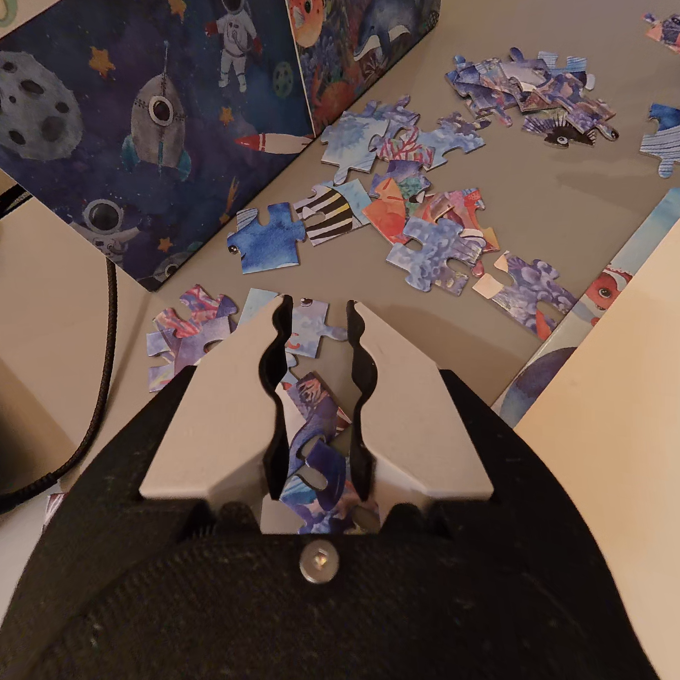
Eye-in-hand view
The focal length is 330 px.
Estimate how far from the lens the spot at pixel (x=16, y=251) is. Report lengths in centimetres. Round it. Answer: 20 centimetres.
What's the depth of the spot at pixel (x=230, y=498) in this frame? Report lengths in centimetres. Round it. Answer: 6 centimetres.
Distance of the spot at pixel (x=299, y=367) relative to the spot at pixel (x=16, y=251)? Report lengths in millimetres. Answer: 197 millimetres.
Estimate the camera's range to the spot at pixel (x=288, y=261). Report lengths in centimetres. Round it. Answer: 20 centimetres.
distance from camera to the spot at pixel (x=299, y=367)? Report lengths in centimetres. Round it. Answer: 18 centimetres.
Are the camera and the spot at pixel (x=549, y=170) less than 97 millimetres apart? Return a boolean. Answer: False
